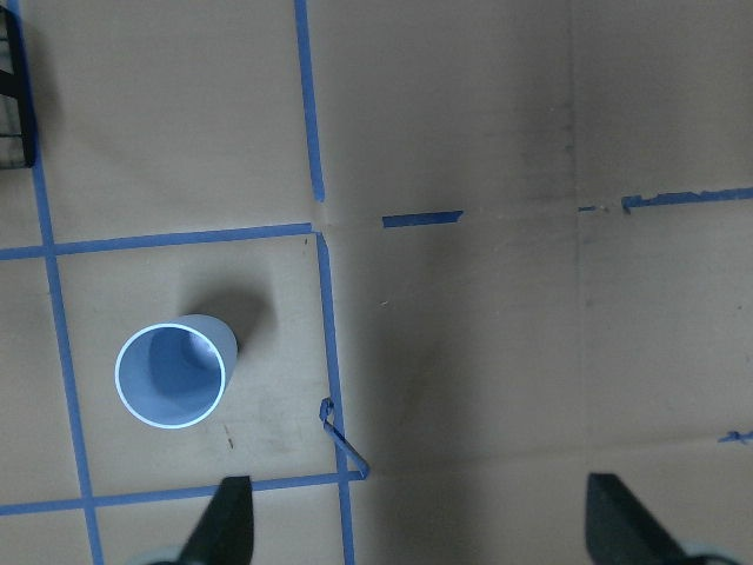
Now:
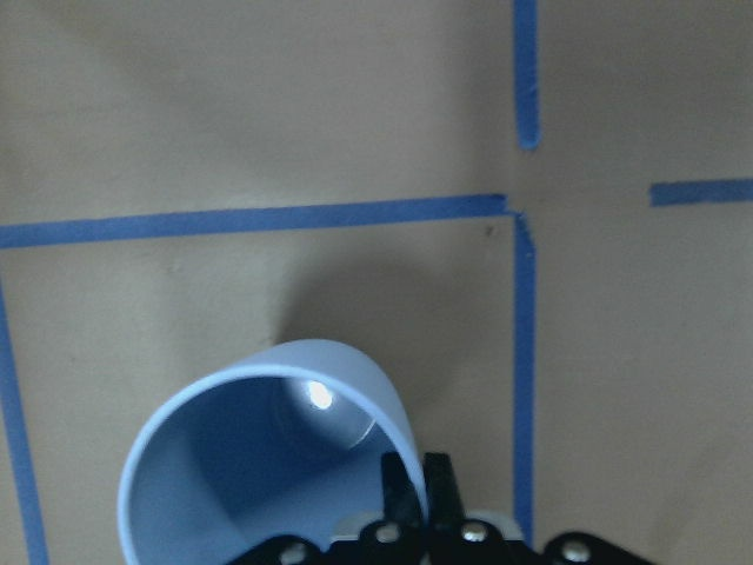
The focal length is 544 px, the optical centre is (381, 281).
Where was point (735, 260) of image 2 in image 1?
[428, 253]
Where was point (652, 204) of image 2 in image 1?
[384, 226]
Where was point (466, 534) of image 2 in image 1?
on the gripper
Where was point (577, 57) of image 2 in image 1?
[339, 157]
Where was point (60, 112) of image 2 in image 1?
[90, 188]
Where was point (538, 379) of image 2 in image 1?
[334, 316]
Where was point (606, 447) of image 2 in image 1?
[373, 352]
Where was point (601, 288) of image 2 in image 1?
[362, 268]
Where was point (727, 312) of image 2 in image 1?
[428, 279]
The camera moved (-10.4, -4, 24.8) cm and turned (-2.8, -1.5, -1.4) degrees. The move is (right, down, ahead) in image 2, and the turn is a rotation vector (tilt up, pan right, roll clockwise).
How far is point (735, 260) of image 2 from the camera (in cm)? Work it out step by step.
Match in image 1: (428, 253)
Lens distortion: small
With the camera's turn undone = (428, 253) rotated by (2.8, 1.5, 1.4) degrees = (444, 227)
Shift in x = 444 - 735 = -291 px
Pixels from centre = 444 - 381 = 63 px
Depth = (focal length * move right - pixels from centre * move ahead) / shift = (544 * (-10.4) - 63 * 24.8) / (-291) = (-5657.6 - 1562.4) / (-291) = -7220 / (-291) = 24.8 cm
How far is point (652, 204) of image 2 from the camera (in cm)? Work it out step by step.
Match in image 1: (384, 226)
Lens distortion: small
With the camera's turn undone = (384, 226) rotated by (2.8, 1.5, 1.4) degrees = (400, 199)
Shift in x = 400 - 652 = -252 px
Pixels from centre = 400 - 381 = 19 px
Depth = (focal length * move right - pixels from centre * move ahead) / shift = (544 * (-10.4) - 19 * 24.8) / (-252) = (-5657.6 - 471.2) / (-252) = -6128.8 / (-252) = 24.3 cm
